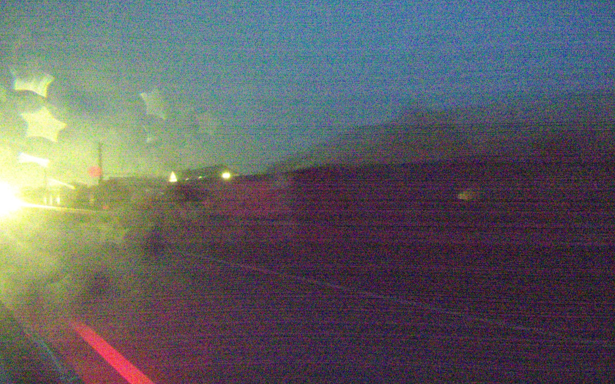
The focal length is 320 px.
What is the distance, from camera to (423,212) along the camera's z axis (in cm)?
658

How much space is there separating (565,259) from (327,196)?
4903 mm

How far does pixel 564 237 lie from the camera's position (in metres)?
5.16

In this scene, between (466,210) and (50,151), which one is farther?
(50,151)

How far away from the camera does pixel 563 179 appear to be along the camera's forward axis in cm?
514

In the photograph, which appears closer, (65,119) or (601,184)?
(601,184)

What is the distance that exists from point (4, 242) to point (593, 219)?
16.4 metres

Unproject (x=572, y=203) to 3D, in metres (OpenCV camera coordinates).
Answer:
(4.15, 0.17, 5.09)

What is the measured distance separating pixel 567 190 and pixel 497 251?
5.08 feet

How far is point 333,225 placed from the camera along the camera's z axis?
804cm

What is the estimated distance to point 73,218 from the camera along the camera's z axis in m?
22.9

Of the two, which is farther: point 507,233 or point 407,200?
point 407,200

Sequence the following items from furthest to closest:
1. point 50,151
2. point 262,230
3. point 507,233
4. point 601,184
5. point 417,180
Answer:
1. point 50,151
2. point 262,230
3. point 417,180
4. point 507,233
5. point 601,184

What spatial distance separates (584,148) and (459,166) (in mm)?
1784

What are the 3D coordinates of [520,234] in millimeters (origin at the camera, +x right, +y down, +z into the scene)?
(3650, 708, 5564)

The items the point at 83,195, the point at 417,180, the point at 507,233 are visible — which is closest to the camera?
the point at 507,233

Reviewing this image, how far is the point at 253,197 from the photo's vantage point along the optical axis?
33.1 feet

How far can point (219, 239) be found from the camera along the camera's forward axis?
1069 cm

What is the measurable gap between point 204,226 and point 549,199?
863 cm

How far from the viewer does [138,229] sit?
14.2 meters

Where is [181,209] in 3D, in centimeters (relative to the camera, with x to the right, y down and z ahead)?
(-525, 72, 1320)

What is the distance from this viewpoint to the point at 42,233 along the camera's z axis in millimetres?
14036

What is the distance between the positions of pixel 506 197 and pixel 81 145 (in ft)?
66.6
